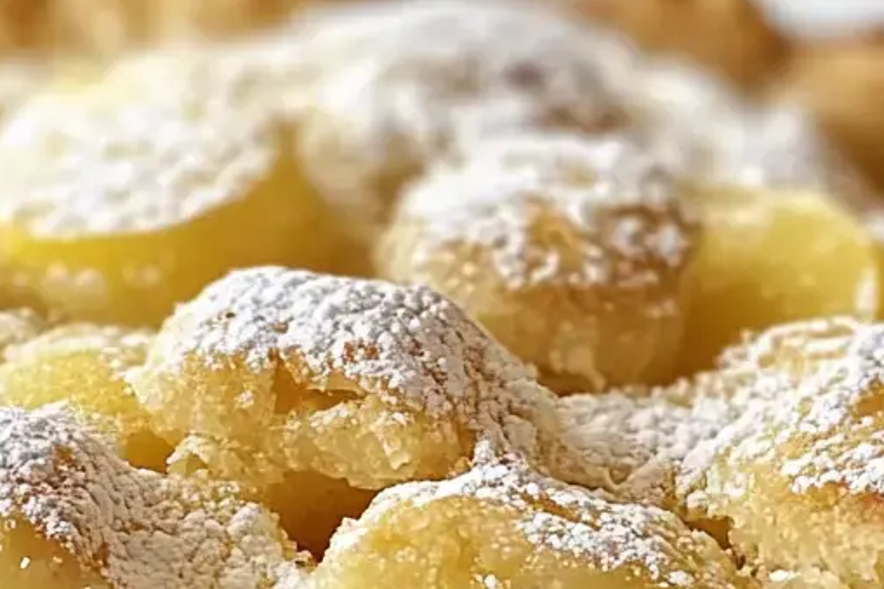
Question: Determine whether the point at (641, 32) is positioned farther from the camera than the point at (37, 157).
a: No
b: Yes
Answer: b

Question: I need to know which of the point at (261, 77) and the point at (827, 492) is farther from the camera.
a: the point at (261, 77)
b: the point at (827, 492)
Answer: a

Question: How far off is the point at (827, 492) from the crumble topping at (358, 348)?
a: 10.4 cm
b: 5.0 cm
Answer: b

